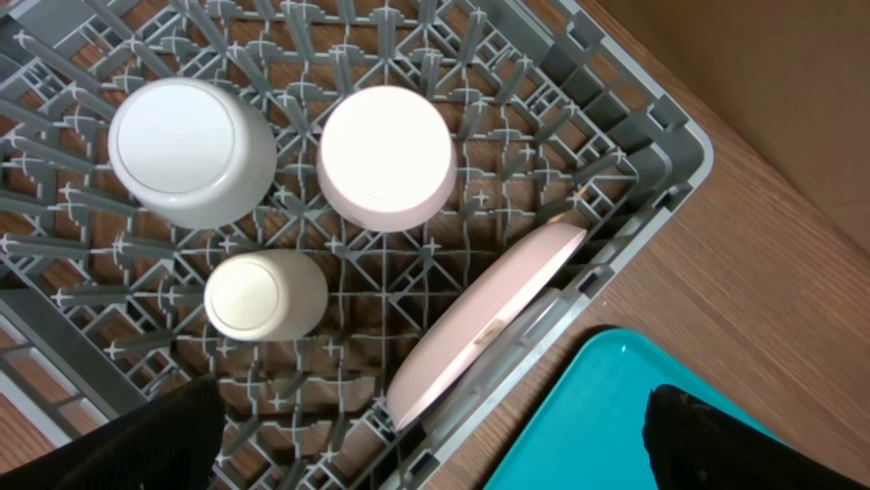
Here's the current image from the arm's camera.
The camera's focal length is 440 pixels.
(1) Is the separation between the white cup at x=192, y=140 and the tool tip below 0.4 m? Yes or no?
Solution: yes
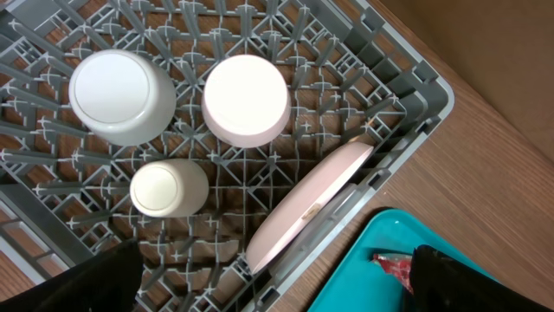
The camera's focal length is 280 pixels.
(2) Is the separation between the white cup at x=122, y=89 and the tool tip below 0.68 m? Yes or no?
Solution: yes
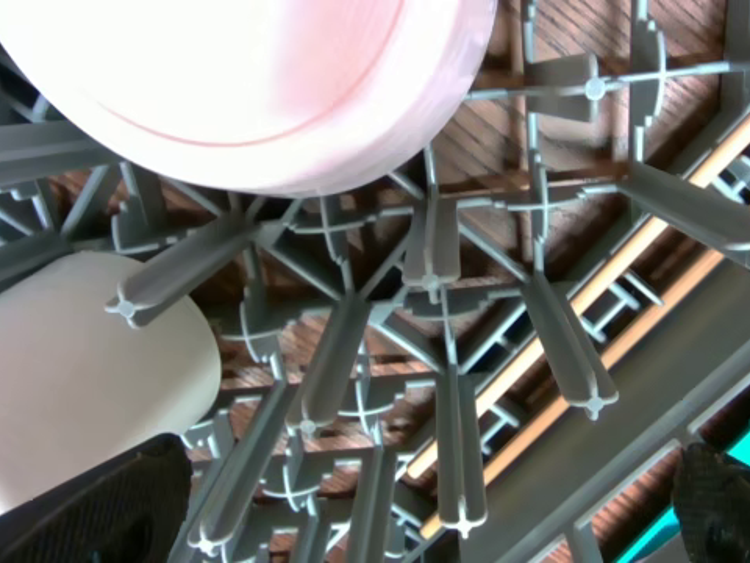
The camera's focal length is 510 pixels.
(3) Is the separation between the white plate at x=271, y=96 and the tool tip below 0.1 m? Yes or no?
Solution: yes
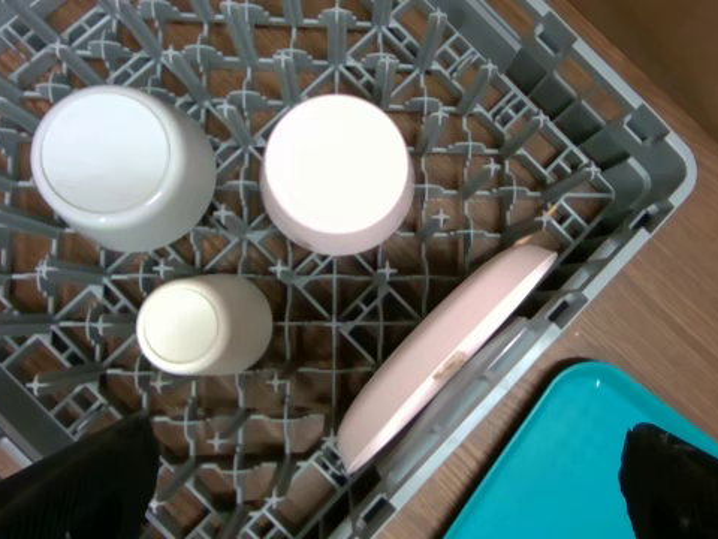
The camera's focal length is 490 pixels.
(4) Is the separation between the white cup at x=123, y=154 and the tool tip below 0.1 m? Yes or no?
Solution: no
